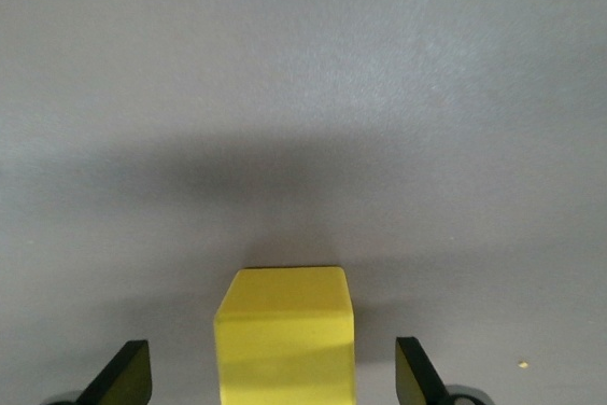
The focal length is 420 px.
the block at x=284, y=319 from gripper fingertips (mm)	23
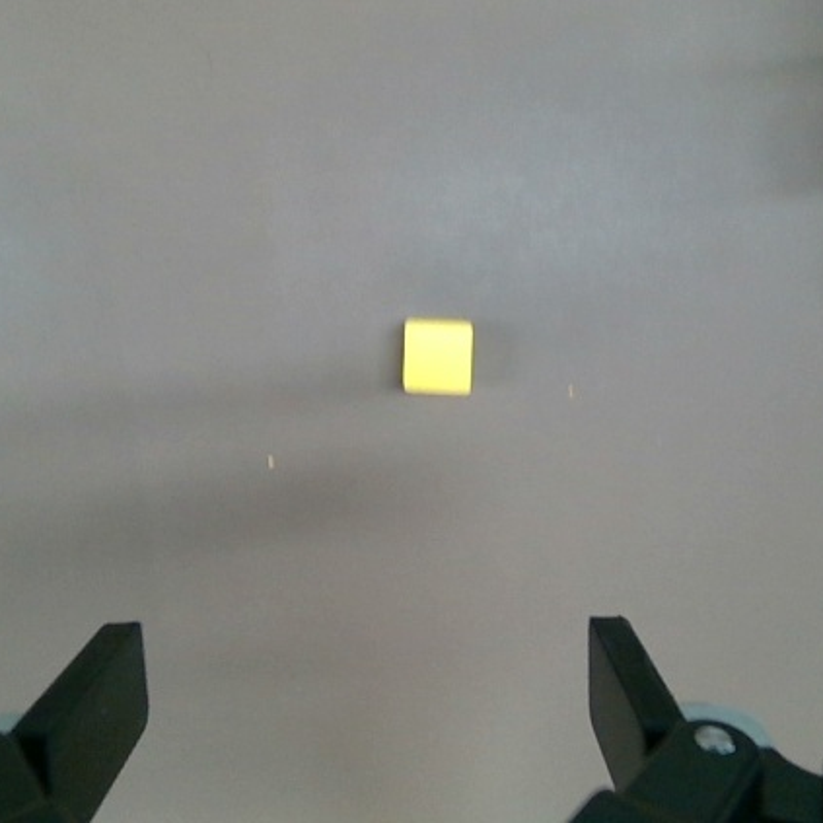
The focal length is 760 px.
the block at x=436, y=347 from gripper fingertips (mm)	396
